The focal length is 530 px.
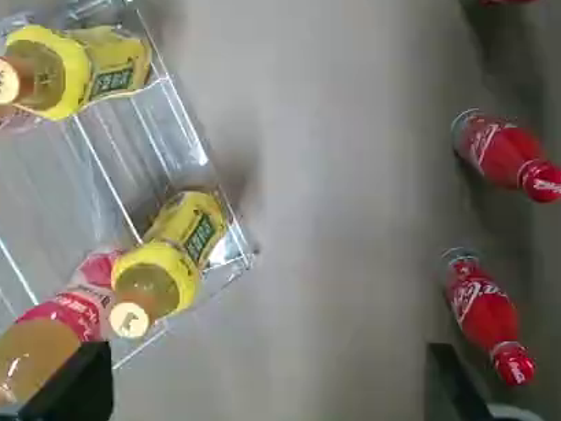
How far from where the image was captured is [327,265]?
0.597 metres

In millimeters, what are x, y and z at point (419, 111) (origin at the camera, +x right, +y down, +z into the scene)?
(141, -100, 530)

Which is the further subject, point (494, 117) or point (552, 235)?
point (552, 235)

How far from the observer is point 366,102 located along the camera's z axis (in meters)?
0.532

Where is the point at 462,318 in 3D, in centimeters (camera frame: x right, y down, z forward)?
(16.7, 9.9, 48.6)

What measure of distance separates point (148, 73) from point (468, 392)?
49.5cm

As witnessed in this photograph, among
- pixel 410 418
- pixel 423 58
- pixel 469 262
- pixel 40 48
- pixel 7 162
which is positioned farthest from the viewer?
pixel 410 418

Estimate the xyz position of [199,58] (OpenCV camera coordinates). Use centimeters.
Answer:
(-8.1, -15.4, 53.3)

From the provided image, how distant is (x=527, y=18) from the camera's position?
49.0 cm

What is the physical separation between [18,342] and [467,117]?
0.436 m

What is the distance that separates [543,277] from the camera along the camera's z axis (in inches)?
22.72

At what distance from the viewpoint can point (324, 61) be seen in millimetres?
522

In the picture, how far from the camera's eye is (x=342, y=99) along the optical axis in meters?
0.533

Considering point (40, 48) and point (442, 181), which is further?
point (442, 181)

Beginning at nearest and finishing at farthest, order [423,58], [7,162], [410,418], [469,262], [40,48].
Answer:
[40,48] → [423,58] → [469,262] → [7,162] → [410,418]

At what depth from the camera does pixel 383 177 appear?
55.6 cm

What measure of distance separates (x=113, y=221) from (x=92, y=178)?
0.052 metres

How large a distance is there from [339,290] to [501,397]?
0.780ft

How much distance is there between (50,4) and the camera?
0.528 meters

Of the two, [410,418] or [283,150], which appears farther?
[410,418]

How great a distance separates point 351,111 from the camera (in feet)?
1.760

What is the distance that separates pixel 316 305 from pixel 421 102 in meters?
0.255

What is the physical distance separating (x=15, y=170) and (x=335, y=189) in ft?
1.152
